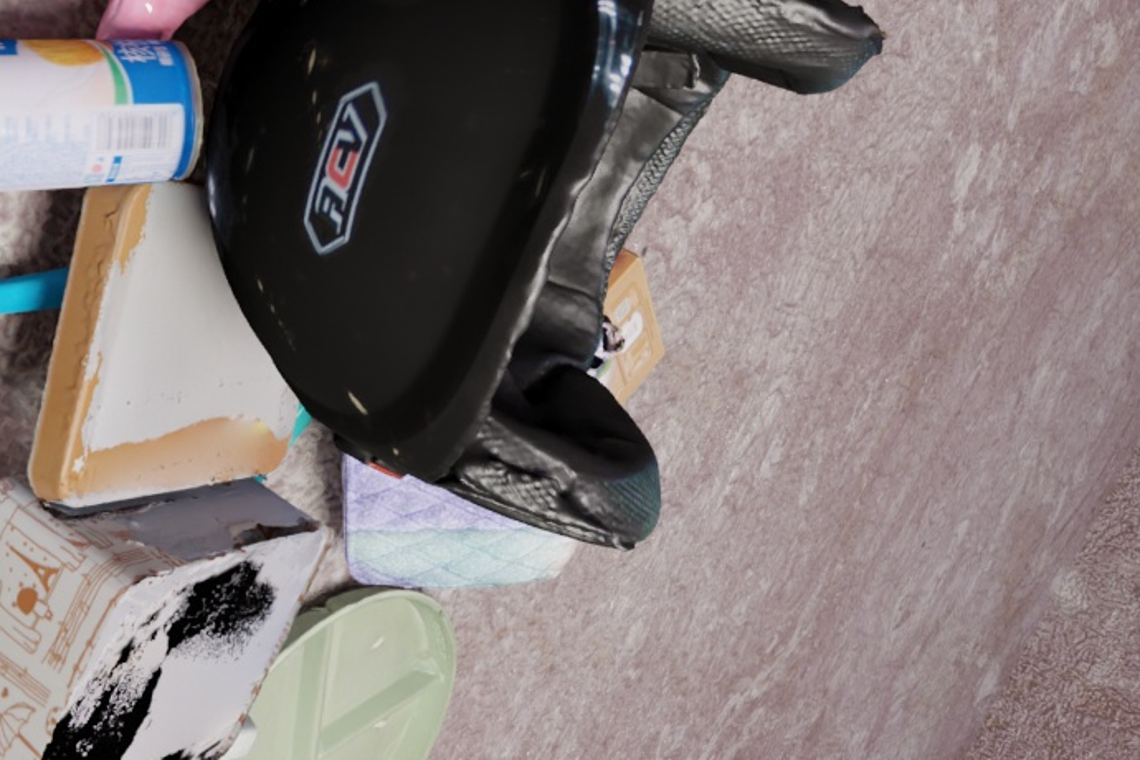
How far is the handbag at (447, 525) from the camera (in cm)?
77.6
